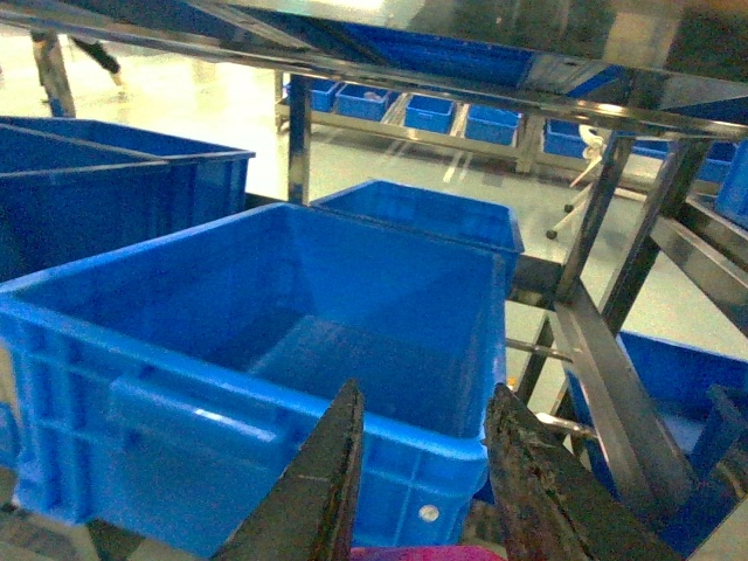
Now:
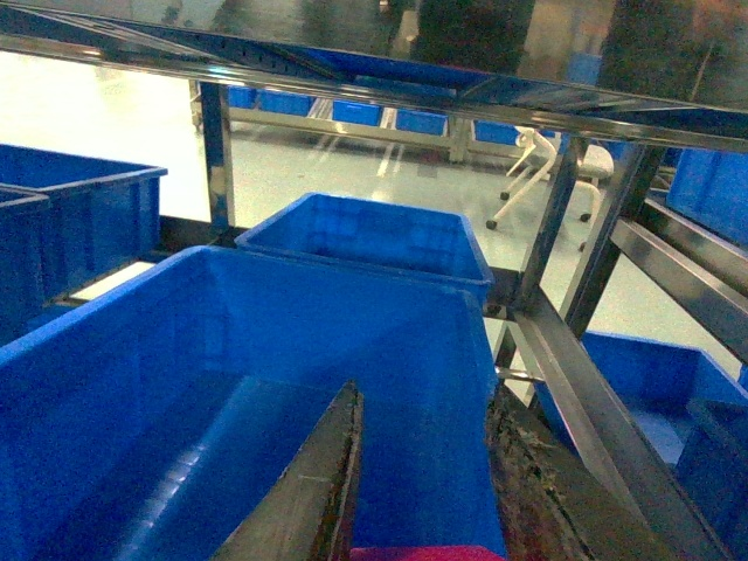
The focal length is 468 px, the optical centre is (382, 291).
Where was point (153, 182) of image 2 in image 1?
[243, 163]
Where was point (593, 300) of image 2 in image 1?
[630, 297]
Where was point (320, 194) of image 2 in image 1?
[384, 181]
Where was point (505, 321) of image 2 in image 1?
[546, 311]
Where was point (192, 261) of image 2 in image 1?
[274, 212]
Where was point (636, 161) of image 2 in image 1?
[677, 159]
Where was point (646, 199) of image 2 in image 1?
[688, 198]
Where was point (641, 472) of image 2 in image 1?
[639, 424]
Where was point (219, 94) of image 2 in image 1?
[304, 91]
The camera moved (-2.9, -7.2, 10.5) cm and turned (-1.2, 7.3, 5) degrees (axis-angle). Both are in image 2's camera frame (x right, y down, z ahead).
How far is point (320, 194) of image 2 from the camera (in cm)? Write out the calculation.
Match in image 1: (384, 181)
Lens distortion: small
Corrected for the turn = (384, 181) rotated by (1.2, -7.3, -5) degrees = (314, 172)
Shift in y = 172 - 194 = -22 px
Pixels from centre = 172 - 291 = -119 px
Depth = (focal length · move down - pixels from centre · move ahead) / shift = (468 · (-7.2) - (-119) · 10.5) / (-22) = (-3369.6 - (-1249.5)) / (-22) = -2120.1 / (-22) = 96.4 cm
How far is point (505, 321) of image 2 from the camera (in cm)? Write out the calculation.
Match in image 1: (546, 311)
Lens distortion: small
Corrected for the turn = (546, 311) rotated by (1.2, -7.3, -5) degrees = (482, 289)
Shift in y = 289 - 321 = -32 px
Pixels from centre = 289 - 291 = -2 px
Depth = (focal length · move down - pixels from centre · move ahead) / shift = (468 · (-7.2) - (-2) · 10.5) / (-32) = (-3369.6 - (-21)) / (-32) = -3348.6 / (-32) = 104.6 cm
